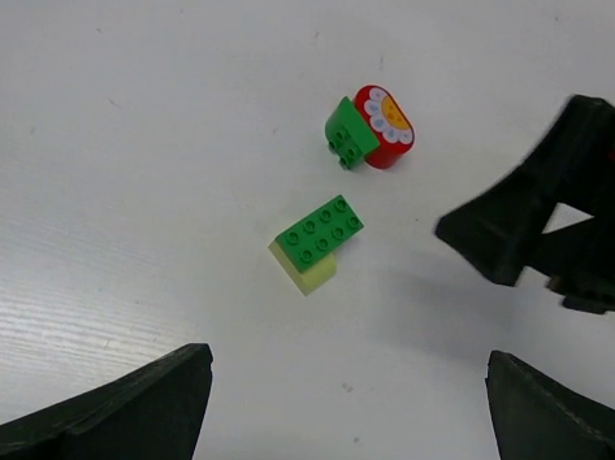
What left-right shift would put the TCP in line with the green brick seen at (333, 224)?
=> Compared with the fingertips, the green brick seen at (333, 224) sits off to the side by 0.021 m left.
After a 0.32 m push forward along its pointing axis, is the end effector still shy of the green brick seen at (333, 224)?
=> No.
